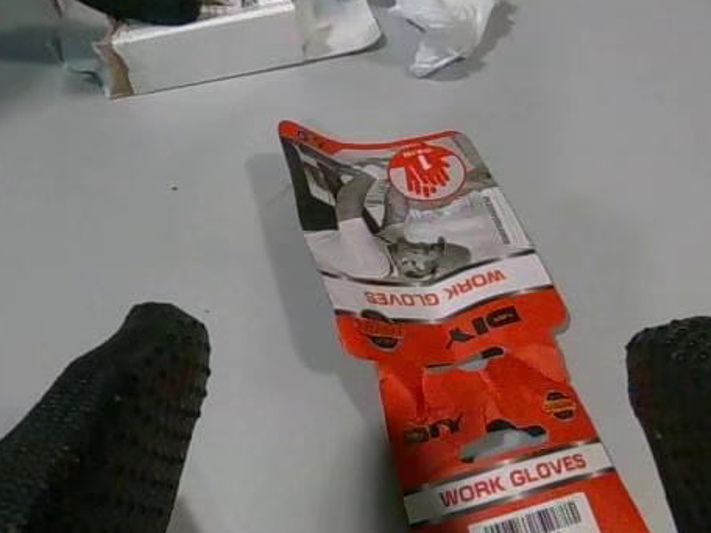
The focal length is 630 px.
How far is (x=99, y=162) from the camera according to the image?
20.1 cm

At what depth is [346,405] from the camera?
0.152 metres

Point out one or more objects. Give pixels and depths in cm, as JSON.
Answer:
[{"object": "package", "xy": [442, 326], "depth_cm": 16.1}]

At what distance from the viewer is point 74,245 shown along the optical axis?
182 millimetres

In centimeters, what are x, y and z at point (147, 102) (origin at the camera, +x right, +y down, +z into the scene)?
(-7.0, -5.5, 21.7)

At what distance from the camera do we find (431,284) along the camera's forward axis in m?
0.170

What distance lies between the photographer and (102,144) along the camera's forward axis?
205mm

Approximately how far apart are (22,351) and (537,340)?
13.0 centimetres

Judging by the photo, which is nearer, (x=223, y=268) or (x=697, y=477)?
(x=697, y=477)

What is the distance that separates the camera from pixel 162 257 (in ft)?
0.587

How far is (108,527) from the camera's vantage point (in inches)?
2.67

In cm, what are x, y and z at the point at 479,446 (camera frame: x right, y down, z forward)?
(2.7, 4.0, 13.9)

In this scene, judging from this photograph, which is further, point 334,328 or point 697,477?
point 334,328

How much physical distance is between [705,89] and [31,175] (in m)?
0.223

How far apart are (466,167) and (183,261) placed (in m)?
0.089

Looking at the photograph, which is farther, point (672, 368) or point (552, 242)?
point (552, 242)

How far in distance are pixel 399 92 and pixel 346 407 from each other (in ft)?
0.382

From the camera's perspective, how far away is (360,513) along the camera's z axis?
13.7 centimetres
